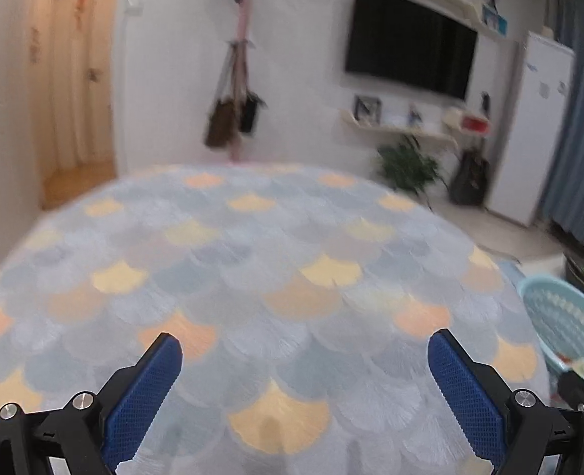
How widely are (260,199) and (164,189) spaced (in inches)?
5.28

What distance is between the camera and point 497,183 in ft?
7.230

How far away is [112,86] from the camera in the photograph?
4.449ft

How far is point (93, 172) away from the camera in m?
2.472

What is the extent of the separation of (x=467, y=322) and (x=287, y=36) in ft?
5.820

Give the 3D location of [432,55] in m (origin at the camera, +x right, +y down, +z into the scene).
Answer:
(0.951, -1.265, 1.683)

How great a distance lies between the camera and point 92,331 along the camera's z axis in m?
0.189

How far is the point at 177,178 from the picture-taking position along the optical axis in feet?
1.375

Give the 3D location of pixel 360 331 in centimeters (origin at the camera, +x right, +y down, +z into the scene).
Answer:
(5.1, 7.0, 21.7)

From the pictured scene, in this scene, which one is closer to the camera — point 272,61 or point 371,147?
point 272,61

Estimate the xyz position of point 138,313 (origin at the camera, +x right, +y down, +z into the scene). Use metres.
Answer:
(-0.119, 0.058, 0.212)

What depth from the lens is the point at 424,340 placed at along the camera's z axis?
21.0cm

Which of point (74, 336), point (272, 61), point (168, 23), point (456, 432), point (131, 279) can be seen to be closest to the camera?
point (456, 432)

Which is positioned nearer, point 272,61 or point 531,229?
point 272,61

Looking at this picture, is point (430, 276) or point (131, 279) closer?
point (131, 279)

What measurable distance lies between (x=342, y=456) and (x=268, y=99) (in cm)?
179.7

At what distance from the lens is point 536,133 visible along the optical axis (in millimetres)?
1820

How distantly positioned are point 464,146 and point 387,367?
103.57 inches

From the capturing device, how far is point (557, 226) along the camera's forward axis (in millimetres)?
2140

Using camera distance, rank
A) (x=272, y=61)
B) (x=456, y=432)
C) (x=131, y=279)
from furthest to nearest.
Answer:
(x=272, y=61)
(x=131, y=279)
(x=456, y=432)

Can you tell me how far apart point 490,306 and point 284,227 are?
0.228m

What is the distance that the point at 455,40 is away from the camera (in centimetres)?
163.9

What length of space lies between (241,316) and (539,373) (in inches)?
9.91
